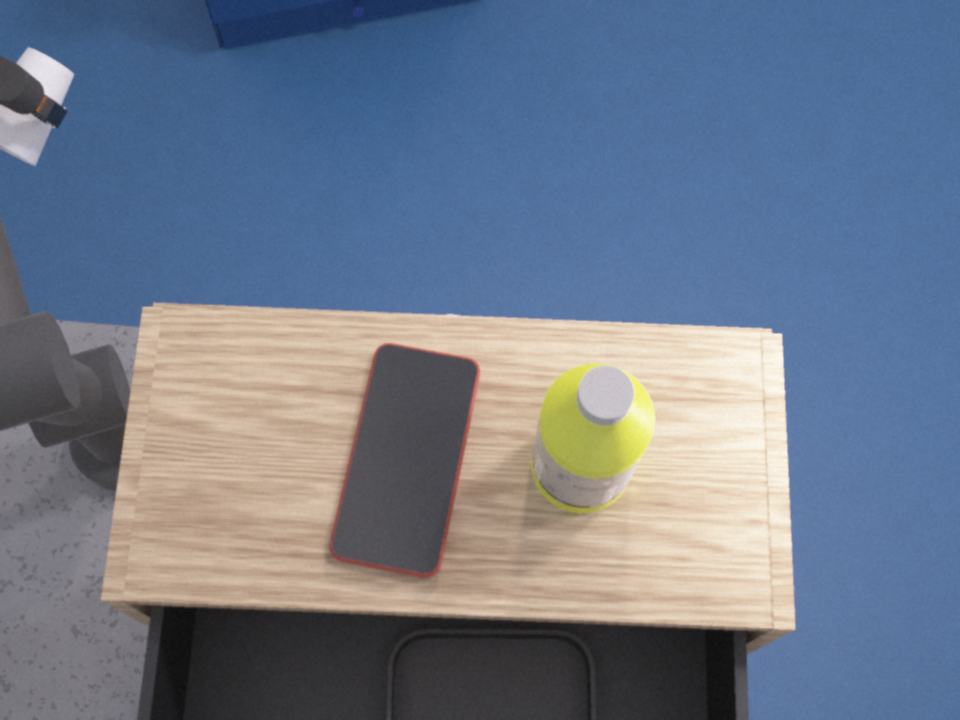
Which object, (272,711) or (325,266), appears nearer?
(272,711)

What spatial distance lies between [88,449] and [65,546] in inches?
4.95

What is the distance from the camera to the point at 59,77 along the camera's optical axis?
4.550 ft

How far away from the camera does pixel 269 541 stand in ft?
2.564

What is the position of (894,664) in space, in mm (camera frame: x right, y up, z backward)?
(743, -546, -2210)

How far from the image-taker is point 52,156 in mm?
2530

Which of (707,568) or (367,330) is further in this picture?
(367,330)

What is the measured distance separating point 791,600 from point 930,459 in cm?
170.0

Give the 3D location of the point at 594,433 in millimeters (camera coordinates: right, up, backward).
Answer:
(63, -40, -676)

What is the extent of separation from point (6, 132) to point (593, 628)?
88.2cm

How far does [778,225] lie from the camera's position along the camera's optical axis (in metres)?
2.502

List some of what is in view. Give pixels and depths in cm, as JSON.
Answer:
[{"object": "bottle", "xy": [590, 437], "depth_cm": 67.9}]

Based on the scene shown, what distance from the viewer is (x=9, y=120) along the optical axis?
4.468 feet

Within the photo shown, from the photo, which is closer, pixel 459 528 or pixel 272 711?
pixel 459 528

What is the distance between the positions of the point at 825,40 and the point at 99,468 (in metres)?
1.924

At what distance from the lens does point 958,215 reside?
251.6cm

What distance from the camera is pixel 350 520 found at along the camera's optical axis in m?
0.779

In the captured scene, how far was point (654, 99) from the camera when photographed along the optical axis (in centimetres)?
259.7
